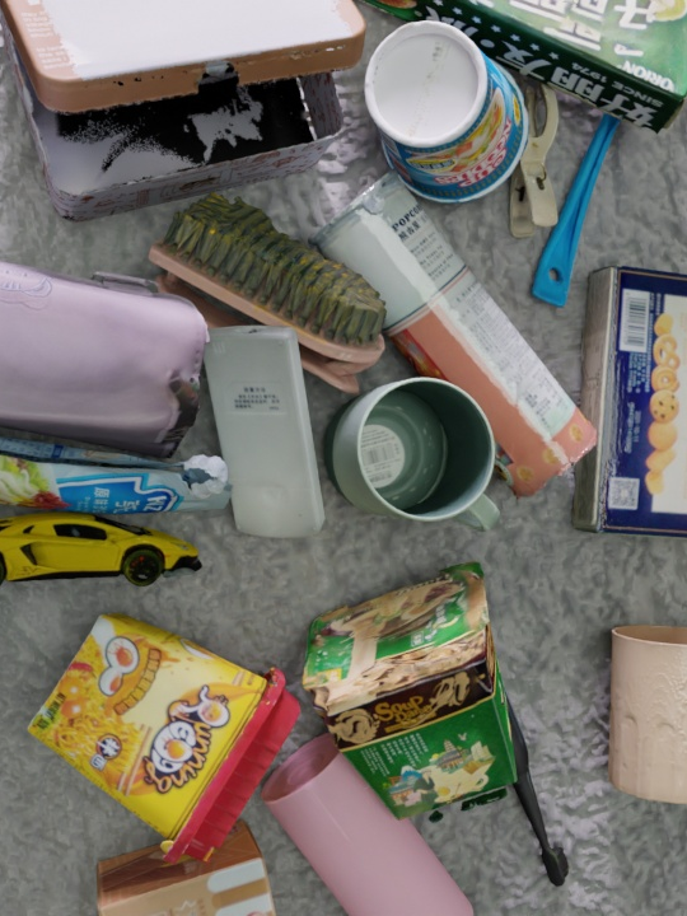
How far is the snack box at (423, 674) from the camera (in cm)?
71.4
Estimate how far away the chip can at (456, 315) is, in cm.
74.4
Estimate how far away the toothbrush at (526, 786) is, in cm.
77.9
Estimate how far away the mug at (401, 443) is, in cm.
71.7
